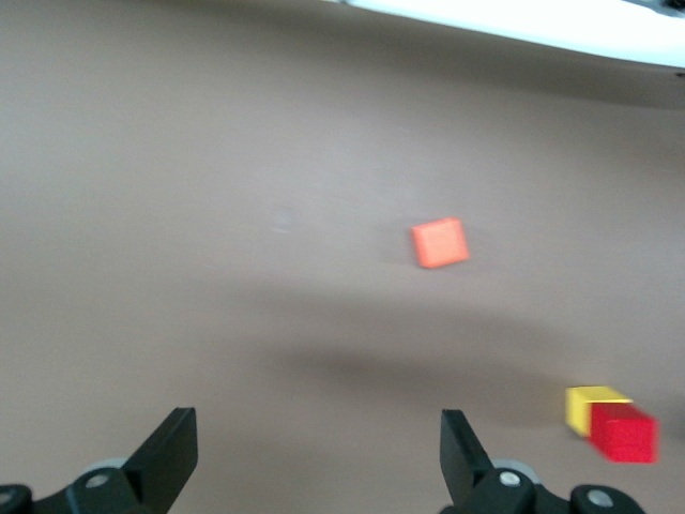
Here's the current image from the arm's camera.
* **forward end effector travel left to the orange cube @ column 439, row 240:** 32.7 centimeters
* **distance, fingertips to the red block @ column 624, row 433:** 43.1 centimeters
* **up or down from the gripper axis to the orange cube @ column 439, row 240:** up
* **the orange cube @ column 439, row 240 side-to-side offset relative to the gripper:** 11.9 centimeters right
